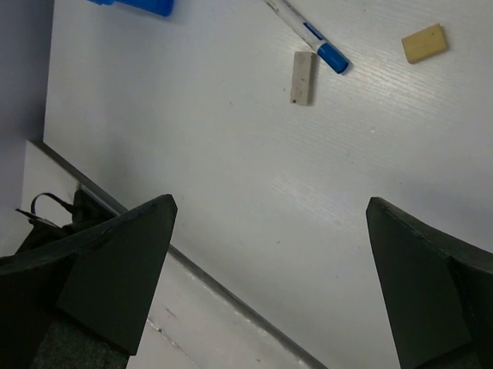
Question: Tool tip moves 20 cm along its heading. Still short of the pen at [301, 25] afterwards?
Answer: Yes

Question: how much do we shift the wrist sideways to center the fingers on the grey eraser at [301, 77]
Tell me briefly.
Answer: Roughly 2.5 cm right.

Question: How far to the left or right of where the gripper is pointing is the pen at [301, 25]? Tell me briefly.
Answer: Approximately 2.3 cm right.

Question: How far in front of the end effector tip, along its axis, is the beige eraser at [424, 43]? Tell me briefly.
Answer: About 18.0 cm.

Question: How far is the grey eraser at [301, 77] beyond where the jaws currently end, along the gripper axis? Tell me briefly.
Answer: About 20.9 cm.

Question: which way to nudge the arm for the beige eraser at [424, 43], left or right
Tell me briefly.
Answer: Hmm, right.

